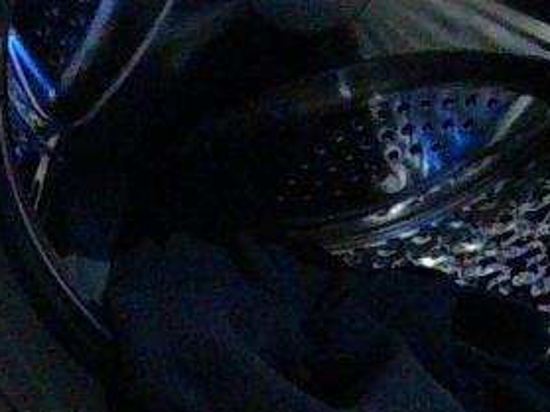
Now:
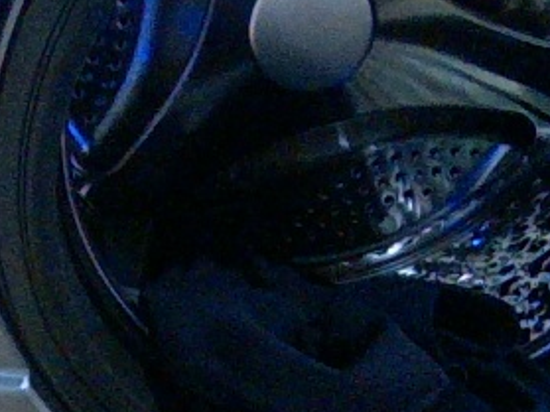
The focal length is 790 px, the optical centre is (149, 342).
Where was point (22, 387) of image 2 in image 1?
out of view
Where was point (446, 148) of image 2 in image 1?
[460, 98]
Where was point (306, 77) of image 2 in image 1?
[307, 18]
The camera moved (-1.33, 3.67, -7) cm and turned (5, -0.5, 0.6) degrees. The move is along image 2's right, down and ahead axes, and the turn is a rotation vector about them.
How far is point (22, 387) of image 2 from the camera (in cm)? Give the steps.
In image 1: out of view, so can't triangulate
Estimated depth ≈ 36.5 cm
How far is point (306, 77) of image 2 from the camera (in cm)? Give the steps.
In image 1: (307, 18)
Lens distortion: small
Corrected for the turn = (307, 18) rotated by (-5, 0.5, -0.6) degrees = (306, 94)
Shift in y = 94 − 77 = 17 px
Pixels from centre = 94 − 342 = -248 px
Depth = (focal length × move down − pixels from centre × move ahead) ÷ shift = (790 × 3.67 − (-248) × (-7)) ÷ 17 = (2899.3 − 1736) ÷ 17 = 1163.3 ÷ 17 = 68.4 cm
